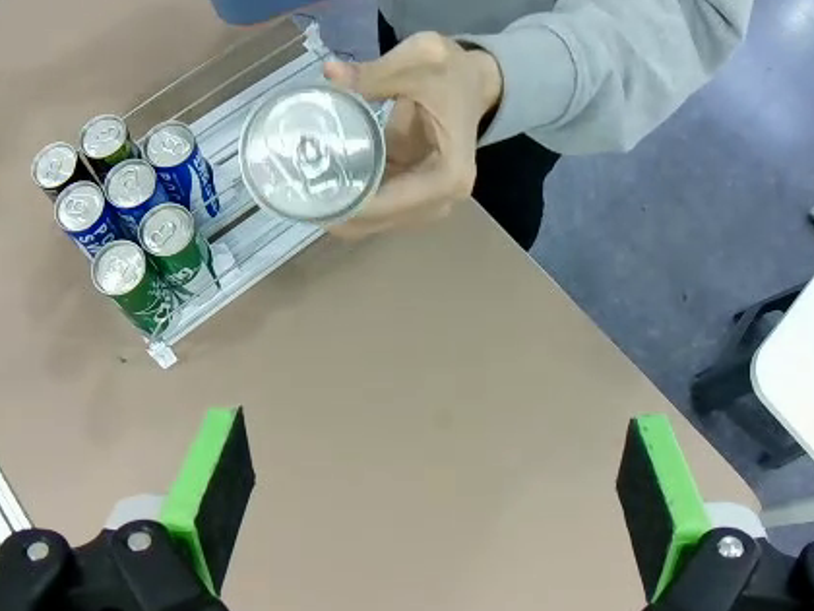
> Quick one: is the dark can seen at (185,173) under 2 centimeters wide? Format: JSON
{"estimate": false}
> I want to know how far the green can seen at (128,280) is from the camera. (Unit: cm) Format: JSON
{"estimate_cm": 57.0}
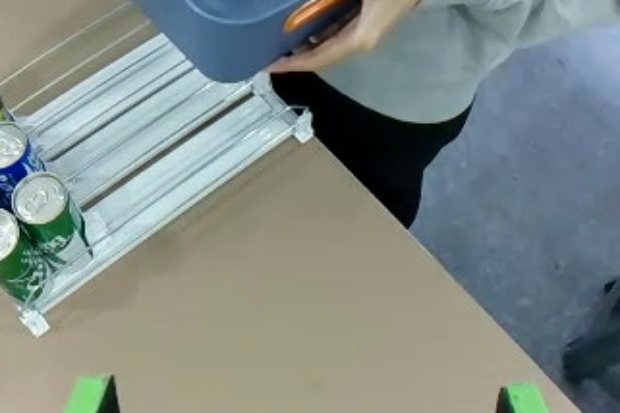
> Quick one: is the green-and-white can seen at (45,205) under 9.4 centimeters wide? Format: JSON
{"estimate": true}
> I want to know how far the green-and-white can seen at (45,205) is from the camera. (Unit: cm) Format: JSON
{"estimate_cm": 58.9}
